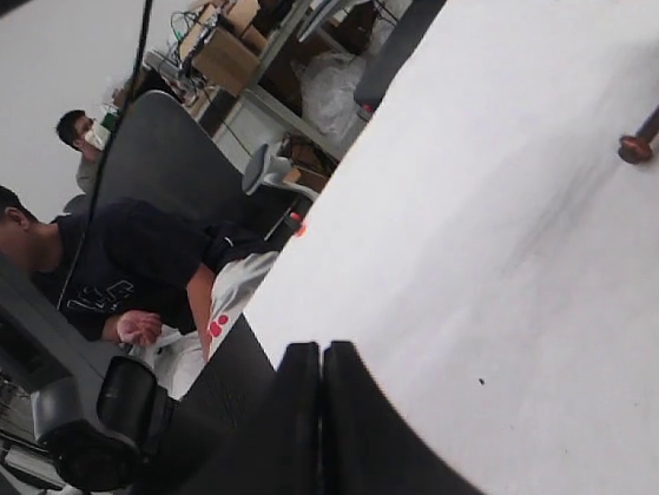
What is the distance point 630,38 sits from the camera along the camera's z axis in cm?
40.6

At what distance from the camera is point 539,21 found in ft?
1.704

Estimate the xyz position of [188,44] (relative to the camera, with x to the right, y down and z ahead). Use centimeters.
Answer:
(-61.5, -88.4, 247.7)

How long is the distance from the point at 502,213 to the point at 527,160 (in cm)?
4.6

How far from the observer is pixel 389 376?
0.421 metres

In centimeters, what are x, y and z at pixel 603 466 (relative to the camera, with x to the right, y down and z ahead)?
(12.2, 9.8, 26.8)

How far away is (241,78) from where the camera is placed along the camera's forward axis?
2110 millimetres

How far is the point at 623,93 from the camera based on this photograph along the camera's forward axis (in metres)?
0.384

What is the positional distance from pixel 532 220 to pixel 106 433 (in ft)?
1.050

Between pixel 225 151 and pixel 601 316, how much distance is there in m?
2.557

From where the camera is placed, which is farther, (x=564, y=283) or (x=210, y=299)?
(x=210, y=299)

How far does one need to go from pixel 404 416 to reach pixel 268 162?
3.471 ft

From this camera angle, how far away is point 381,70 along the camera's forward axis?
173.9cm

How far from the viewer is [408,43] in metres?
1.649

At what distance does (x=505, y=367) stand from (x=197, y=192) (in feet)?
4.393

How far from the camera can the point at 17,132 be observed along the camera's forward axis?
10.462ft

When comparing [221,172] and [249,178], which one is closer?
[249,178]

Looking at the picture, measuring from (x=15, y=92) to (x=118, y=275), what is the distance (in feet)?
7.797

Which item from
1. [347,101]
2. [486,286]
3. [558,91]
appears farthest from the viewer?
[347,101]

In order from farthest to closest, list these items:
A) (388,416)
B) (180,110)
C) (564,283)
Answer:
(180,110)
(564,283)
(388,416)

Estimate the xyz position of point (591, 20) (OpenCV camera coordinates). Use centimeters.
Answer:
(20.6, -17.9, 45.6)

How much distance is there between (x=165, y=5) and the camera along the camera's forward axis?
10.501 ft
